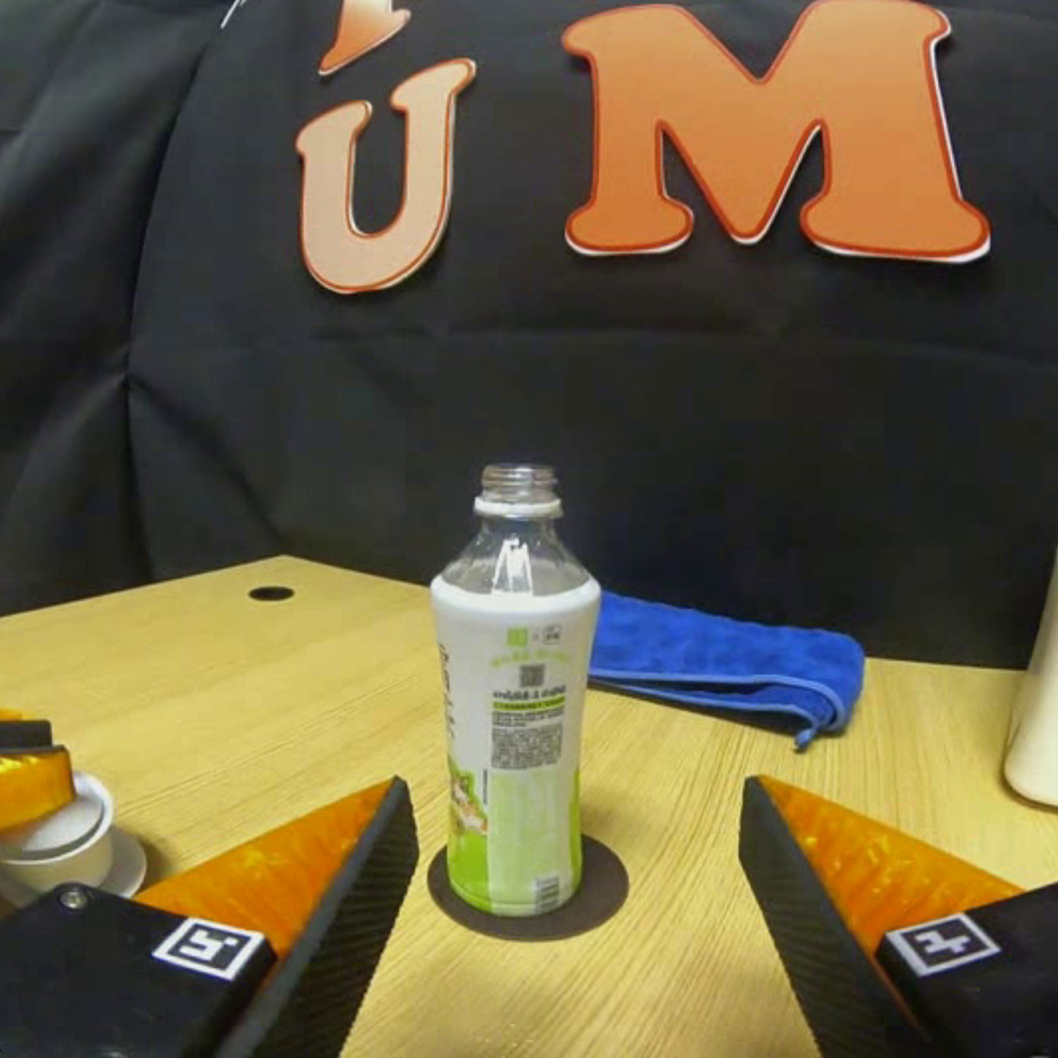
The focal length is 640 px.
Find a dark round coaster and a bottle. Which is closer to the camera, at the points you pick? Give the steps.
Dark round coaster: pixel (595, 901), depth ≈ 24.4 cm
Bottle: pixel (516, 595), depth ≈ 19.9 cm
Comparison: 19.9 < 24.4
Closer: bottle
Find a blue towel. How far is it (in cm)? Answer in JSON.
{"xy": [685, 655], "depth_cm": 48.1}
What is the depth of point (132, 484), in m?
0.893
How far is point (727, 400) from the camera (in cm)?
49.9
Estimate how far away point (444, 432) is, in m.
0.646
